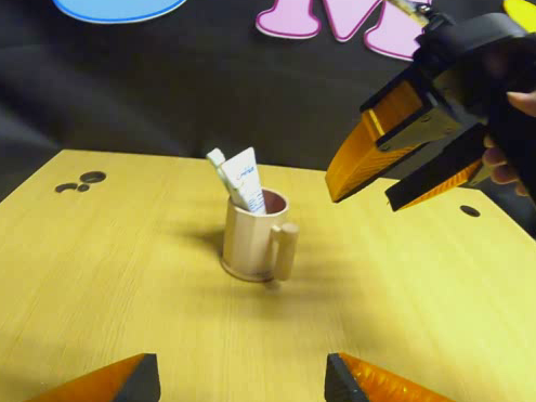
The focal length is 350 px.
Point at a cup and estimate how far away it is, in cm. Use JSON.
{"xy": [260, 234], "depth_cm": 39.7}
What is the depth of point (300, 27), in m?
0.555
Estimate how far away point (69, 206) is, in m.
0.514
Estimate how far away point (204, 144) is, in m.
0.731
